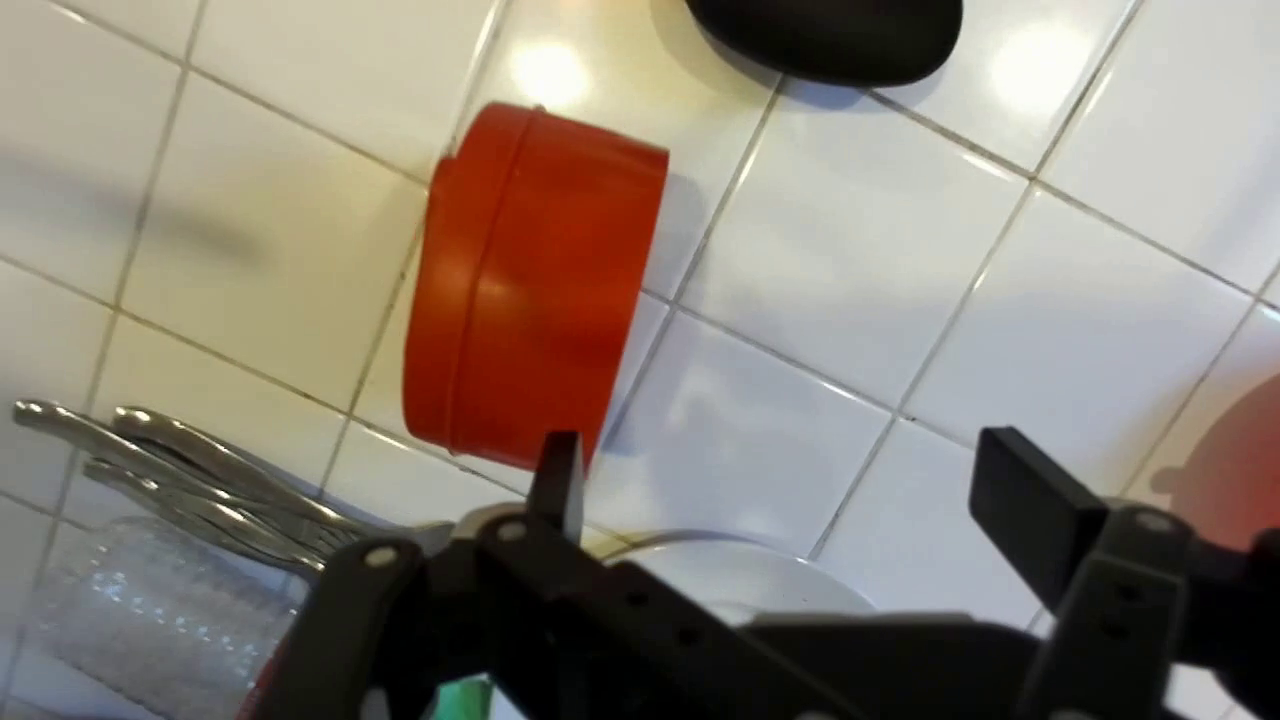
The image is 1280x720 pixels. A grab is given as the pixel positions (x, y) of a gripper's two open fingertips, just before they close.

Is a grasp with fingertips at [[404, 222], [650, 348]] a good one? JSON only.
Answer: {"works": true}

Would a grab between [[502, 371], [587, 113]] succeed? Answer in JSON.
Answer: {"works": false, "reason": "finger_hits_object"}

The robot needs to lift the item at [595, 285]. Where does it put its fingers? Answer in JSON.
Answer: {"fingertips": [[405, 274], [673, 311]]}

